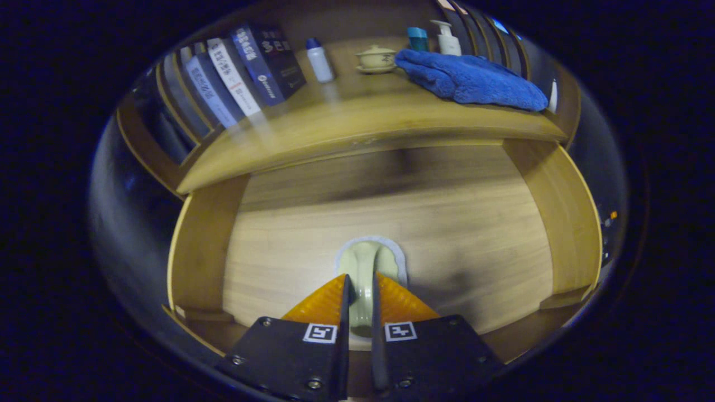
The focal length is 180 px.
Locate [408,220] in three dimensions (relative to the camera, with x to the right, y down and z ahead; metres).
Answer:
(0.058, 0.016, 0.217)

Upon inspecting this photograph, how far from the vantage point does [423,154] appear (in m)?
0.268

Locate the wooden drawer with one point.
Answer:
(201, 251)

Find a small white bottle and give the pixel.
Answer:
(319, 59)

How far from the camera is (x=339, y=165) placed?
0.285 m

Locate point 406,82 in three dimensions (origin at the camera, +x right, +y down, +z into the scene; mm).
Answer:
(63, -200, 190)

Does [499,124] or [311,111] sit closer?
[499,124]

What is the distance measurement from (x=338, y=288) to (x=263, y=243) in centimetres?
16.9

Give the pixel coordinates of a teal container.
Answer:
[418, 38]

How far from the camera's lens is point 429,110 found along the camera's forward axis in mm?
138

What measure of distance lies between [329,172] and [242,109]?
0.730 ft

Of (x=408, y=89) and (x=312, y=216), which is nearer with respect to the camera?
(x=408, y=89)

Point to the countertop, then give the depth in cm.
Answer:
(357, 125), 13.9 cm

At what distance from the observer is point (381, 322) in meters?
0.076

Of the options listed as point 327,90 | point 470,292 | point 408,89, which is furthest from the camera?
point 327,90

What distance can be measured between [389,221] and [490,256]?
0.454 feet

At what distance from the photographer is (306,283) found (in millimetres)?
194

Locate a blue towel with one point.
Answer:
[469, 78]

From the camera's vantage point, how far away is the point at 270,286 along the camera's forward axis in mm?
196

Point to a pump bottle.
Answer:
(447, 37)

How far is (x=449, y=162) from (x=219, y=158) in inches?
12.71

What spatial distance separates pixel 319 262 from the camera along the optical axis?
8.19 inches

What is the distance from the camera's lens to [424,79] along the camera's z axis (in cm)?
14.3
